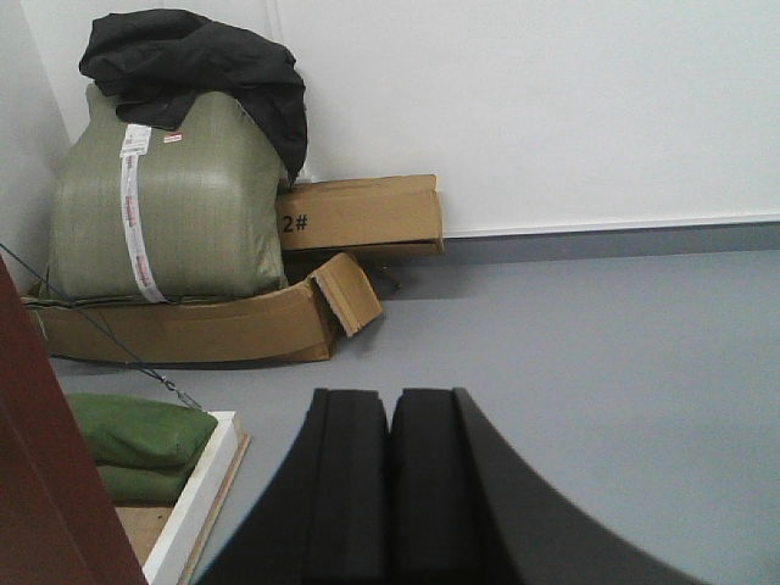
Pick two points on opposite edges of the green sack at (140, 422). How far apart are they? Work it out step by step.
True size ≈ 15.2 cm
Edges: (135, 466), (143, 398)
Size in the image = sqrt((143 - 135)^2 + (466 - 398)^2) = 68 px
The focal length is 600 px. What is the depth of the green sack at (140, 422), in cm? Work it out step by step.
Distance from the camera = focal length * true size / size in the image = 600 * 15.2 / 68 = 134.1 cm
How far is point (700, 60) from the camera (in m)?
1.749
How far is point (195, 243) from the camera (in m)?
1.541
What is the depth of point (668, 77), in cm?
177.9
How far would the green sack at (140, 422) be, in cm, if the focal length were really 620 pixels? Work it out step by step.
Distance from the camera = focal length * true size / size in the image = 620 * 15.2 / 68 = 138.6 cm
